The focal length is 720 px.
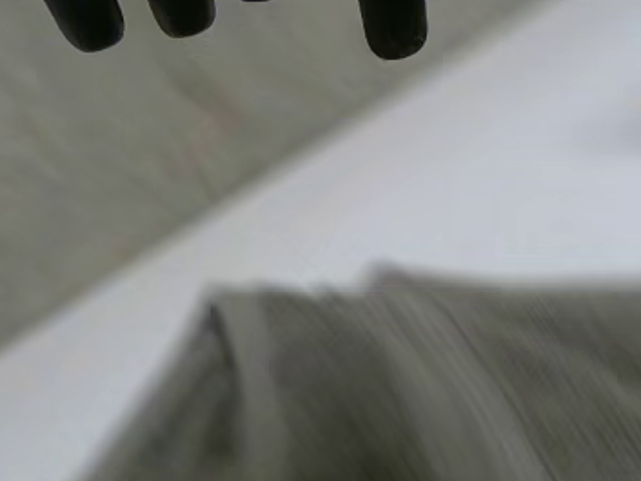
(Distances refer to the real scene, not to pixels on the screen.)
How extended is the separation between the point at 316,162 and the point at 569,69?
0.800ft

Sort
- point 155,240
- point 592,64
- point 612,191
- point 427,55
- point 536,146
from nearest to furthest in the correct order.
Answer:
point 612,191 → point 536,146 → point 592,64 → point 155,240 → point 427,55

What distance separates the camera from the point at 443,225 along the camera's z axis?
0.459 metres

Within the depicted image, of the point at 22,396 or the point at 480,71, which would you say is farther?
the point at 480,71

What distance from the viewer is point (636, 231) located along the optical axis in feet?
1.170

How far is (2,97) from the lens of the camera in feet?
1.902

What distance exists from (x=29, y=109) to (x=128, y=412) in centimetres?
28.1

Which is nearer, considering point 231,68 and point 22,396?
point 22,396

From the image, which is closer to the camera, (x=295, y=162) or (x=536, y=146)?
(x=536, y=146)

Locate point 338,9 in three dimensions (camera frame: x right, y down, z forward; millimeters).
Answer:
(19, -231, 706)

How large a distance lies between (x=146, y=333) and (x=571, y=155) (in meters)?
0.324

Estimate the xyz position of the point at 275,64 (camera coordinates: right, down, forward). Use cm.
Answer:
(-4.3, -17.0, 68.5)

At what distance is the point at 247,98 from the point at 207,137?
0.053 m

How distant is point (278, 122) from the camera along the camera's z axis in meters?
0.699

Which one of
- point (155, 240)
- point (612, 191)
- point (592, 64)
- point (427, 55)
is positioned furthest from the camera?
point (427, 55)

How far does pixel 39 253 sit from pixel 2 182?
65 millimetres

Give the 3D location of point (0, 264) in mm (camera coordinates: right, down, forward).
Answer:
(-258, 18, 604)

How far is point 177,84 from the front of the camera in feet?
2.113

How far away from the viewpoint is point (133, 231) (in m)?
0.652

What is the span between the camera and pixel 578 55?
61.5cm

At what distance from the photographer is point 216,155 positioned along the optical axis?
2.217 ft

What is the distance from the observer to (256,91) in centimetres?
68.3

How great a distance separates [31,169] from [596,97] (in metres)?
0.454
